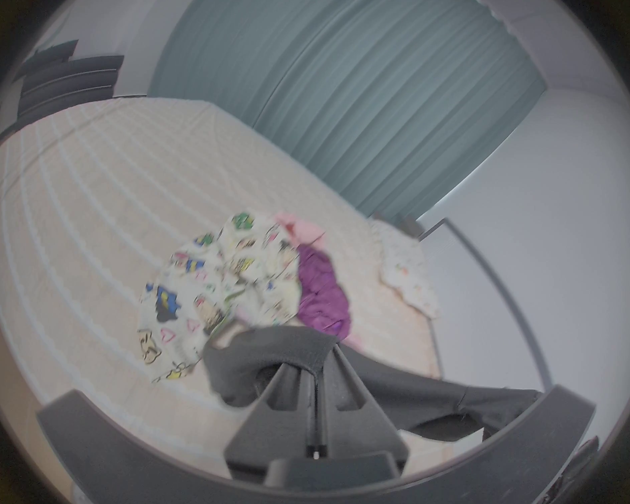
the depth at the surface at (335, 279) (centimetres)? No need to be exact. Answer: roughly 48 centimetres
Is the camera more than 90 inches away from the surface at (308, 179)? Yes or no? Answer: no
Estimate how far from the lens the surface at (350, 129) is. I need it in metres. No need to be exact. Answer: roughly 1.21 metres
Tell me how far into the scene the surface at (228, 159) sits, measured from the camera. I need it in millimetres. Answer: roughly 600 millimetres
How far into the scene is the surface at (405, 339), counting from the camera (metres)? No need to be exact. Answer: roughly 0.61 metres
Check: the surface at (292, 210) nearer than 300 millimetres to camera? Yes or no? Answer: no
